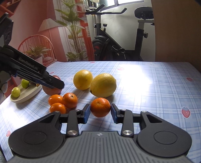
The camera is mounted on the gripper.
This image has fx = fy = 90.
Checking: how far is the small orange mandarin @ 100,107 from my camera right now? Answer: 5.2 inches.
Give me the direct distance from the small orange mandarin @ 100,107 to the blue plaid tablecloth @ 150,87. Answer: 6.7 inches.
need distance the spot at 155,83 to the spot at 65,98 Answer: 9.6 inches.
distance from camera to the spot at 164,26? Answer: 13.1 inches.
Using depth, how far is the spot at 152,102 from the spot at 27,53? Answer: 40.5 inches.
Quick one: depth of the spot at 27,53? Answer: 27.8 inches.
